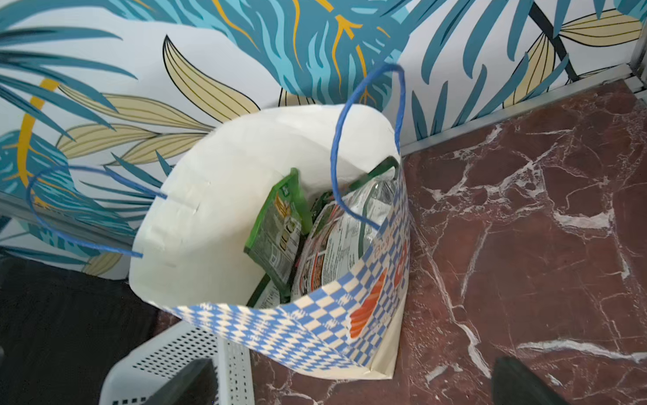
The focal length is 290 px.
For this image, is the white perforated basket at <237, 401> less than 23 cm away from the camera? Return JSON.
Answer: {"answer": false}
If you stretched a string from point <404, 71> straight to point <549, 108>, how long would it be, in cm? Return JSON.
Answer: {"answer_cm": 24.6}
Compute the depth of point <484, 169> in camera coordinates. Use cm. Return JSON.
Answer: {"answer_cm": 46.1}
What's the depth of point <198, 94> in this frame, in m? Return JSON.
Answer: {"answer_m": 0.497}
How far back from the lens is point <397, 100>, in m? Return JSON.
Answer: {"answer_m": 0.501}
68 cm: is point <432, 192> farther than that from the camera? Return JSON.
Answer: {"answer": false}
